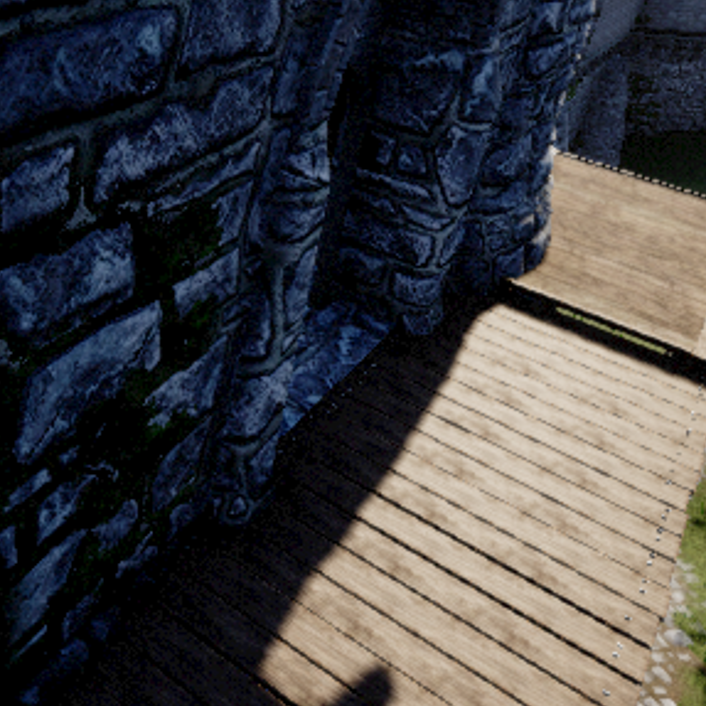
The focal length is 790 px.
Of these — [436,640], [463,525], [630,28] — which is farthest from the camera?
[630,28]

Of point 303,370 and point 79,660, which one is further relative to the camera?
point 303,370

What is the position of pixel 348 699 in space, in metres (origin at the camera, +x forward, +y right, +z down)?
(5.03, -0.08, 2.07)

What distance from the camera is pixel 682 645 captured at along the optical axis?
1344cm

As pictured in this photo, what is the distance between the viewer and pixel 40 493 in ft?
12.2

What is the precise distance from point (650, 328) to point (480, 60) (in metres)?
3.88

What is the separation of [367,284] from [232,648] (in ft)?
14.2

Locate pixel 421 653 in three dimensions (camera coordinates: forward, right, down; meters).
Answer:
(5.44, 0.39, 1.91)

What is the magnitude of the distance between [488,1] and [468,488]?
13.1 feet

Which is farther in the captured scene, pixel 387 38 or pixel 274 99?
pixel 387 38

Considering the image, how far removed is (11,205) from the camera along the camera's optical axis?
107 inches

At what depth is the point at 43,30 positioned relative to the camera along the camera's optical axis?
97.9 inches

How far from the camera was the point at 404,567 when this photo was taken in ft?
19.6

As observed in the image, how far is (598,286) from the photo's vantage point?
994 cm

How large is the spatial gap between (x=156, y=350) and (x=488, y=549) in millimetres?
3294

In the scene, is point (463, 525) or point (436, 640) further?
point (463, 525)

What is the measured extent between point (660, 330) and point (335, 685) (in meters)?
5.91

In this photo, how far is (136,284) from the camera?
3.70 meters

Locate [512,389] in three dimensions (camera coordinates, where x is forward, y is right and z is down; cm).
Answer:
(809, 147, 32)

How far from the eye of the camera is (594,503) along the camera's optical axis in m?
7.02

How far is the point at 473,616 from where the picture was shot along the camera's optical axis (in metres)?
5.78

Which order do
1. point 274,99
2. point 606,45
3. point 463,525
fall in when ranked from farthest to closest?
point 606,45, point 463,525, point 274,99

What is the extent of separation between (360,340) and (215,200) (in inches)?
165
